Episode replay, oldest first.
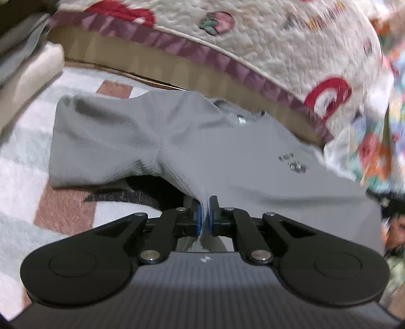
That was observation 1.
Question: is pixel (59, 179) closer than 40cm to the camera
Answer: Yes.

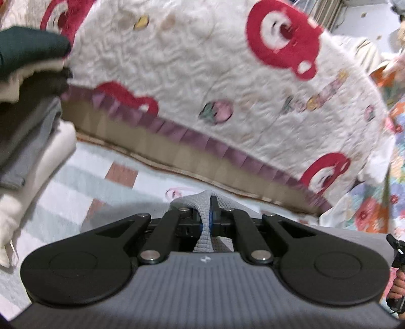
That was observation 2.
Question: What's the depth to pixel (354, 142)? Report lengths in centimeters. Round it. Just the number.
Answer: 50

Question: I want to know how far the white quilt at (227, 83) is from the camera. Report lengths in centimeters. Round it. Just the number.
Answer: 41

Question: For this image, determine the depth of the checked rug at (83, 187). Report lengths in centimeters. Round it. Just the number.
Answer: 33

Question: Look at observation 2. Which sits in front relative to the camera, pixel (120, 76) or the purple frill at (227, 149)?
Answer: pixel (120, 76)

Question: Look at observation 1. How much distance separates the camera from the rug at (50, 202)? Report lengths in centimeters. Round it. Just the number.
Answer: 15

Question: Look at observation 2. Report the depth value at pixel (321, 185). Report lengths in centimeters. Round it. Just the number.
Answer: 53

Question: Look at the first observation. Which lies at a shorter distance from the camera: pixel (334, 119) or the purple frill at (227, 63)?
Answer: purple frill at (227, 63)

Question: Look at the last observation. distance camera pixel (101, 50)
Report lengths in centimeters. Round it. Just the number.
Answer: 34

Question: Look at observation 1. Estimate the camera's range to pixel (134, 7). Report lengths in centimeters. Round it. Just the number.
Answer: 29

